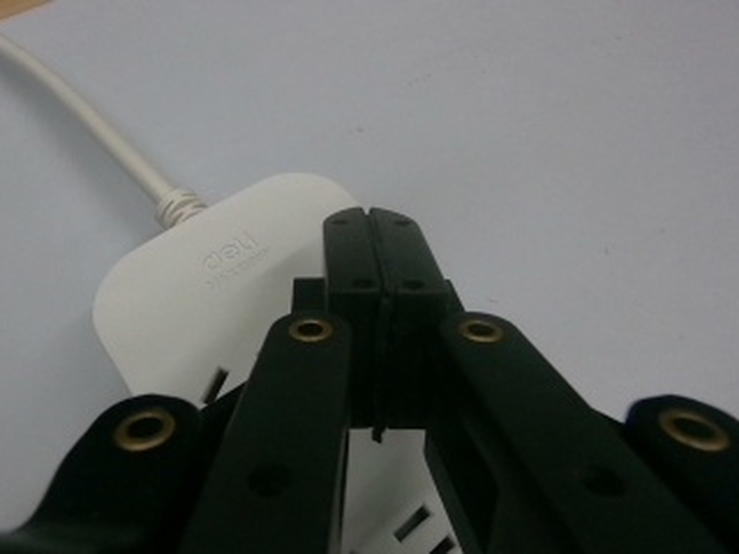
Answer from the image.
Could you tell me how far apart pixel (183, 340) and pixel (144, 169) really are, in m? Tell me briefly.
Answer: Looks like 0.069 m.
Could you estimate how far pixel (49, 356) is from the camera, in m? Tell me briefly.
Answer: 0.129 m from the camera.
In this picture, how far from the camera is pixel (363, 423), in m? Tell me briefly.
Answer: Roughly 0.088 m from the viewpoint.
